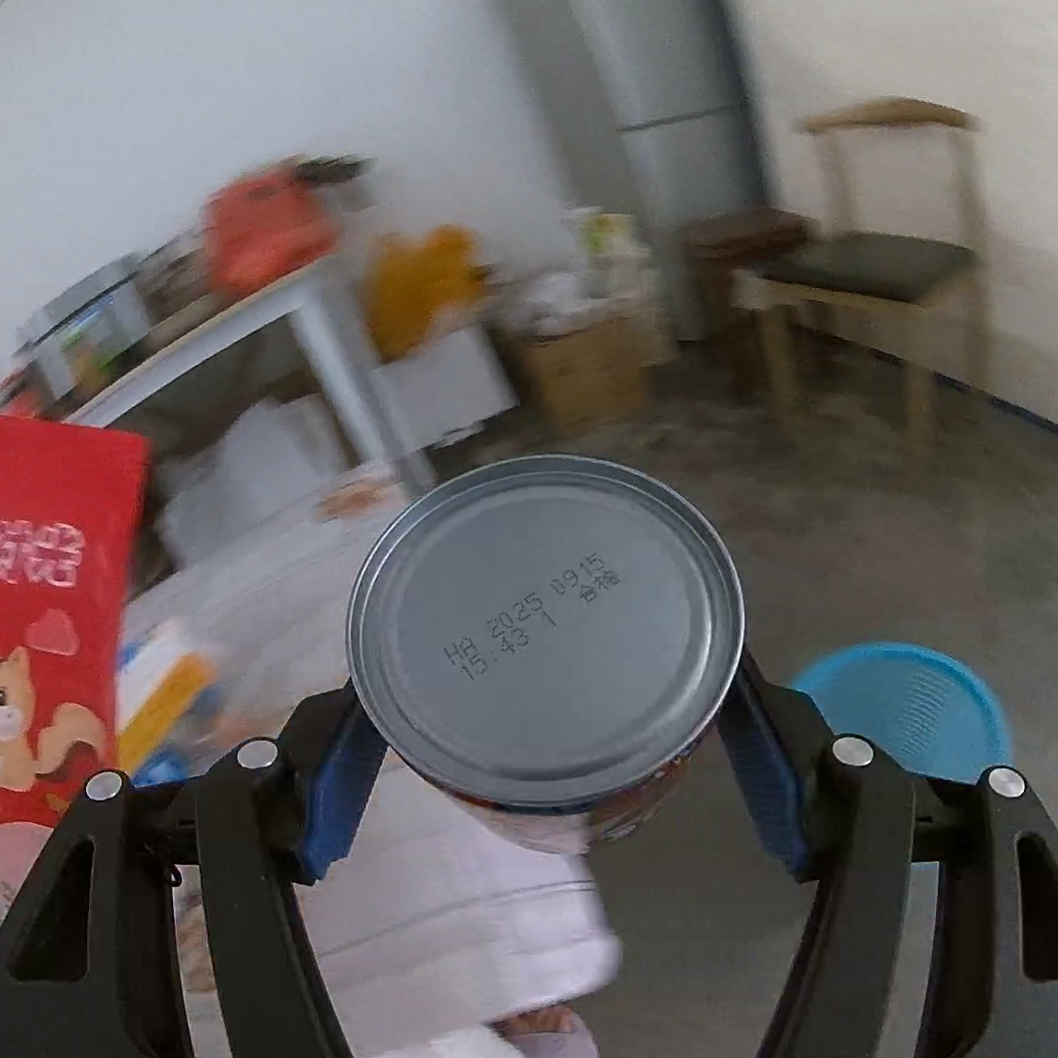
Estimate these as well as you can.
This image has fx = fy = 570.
The z-distance from the camera to the blue basket is 51.3cm.
The real width of the box @ <585, 379> is roughly 31.6cm.
In this image, the depth of the tin can is roughly 8.5cm.
The z-distance from the camera to the box @ <585, 379> is 151.0cm.
